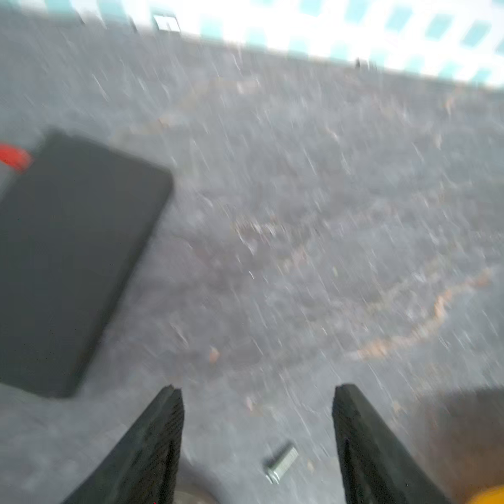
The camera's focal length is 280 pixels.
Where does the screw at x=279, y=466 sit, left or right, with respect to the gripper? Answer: right
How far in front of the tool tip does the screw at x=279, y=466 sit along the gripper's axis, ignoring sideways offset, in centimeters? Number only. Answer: 4.0
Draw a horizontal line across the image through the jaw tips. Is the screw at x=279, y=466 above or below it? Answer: below
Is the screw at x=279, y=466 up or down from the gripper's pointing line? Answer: down
